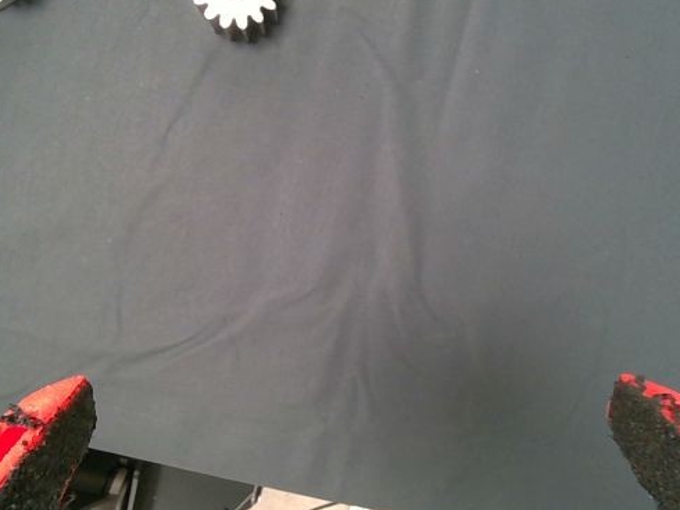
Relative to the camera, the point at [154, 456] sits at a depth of 36.2 cm.
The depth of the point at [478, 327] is 36.6 cm.
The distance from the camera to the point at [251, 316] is 35.2 cm.
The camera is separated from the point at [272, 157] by 33.7 cm.
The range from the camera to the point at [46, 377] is 34.6 cm.
